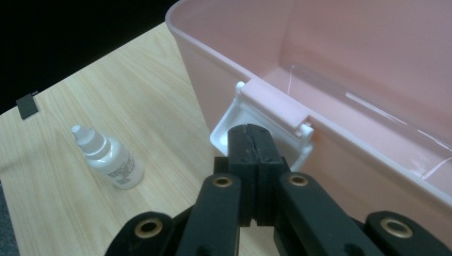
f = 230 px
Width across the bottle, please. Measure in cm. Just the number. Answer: 2.9
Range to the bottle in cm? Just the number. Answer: 19.0
